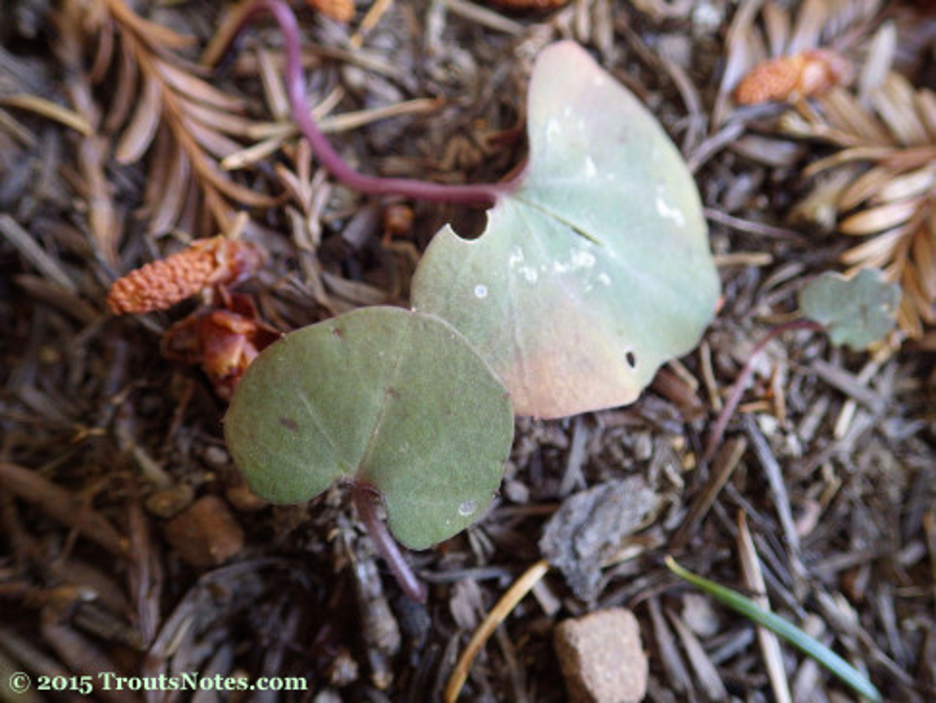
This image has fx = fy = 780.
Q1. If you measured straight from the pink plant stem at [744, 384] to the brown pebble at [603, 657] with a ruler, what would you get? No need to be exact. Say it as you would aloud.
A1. three centimetres

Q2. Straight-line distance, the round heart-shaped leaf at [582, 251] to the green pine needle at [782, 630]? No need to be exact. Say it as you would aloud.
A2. four centimetres

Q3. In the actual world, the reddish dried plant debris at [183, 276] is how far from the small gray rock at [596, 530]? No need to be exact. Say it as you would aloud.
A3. five centimetres

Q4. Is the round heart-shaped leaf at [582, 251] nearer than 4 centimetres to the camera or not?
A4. no

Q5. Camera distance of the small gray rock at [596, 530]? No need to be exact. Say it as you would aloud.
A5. eight centimetres

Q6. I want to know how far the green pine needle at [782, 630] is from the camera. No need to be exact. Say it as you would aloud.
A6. eight centimetres

